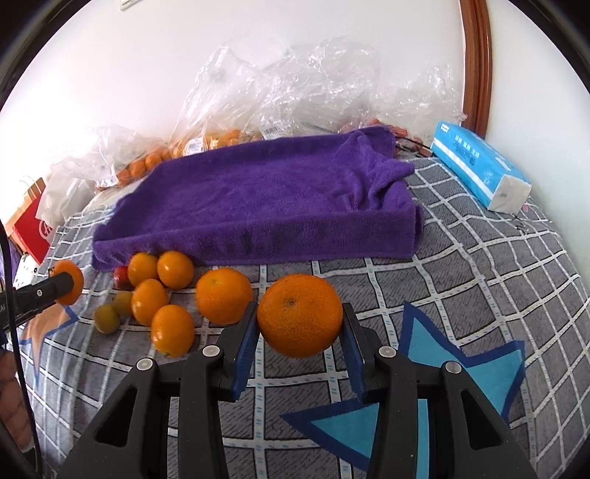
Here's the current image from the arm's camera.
Compute the depth difference, the surface at 268,59 minus the blue tissue pack at 479,165.
[A] 140 millimeters
[B] 264 millimeters
A
Identify whichever of the purple towel at 266,199 and the surface at 345,278 lies farther from the camera.
[A] the purple towel at 266,199
[B] the surface at 345,278
A
Between the surface at 218,203 and the surface at 413,325, what's closest to the camera?
[A] the surface at 413,325
[B] the surface at 218,203
A
In terms of distance to the camera, which is greater: the surface at 271,272 or the surface at 174,364?
[A] the surface at 174,364
[B] the surface at 271,272
B
